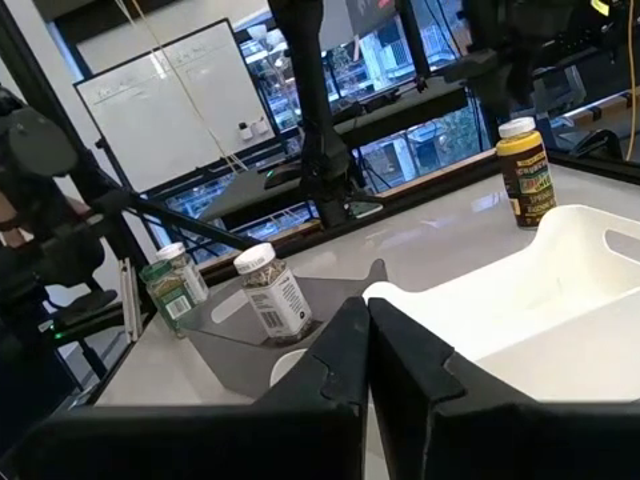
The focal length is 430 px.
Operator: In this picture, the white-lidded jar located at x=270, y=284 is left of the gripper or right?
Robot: left
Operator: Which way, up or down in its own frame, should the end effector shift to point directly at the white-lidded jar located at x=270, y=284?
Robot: down
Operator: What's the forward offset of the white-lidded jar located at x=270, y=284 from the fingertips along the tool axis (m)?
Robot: about 0.235 m
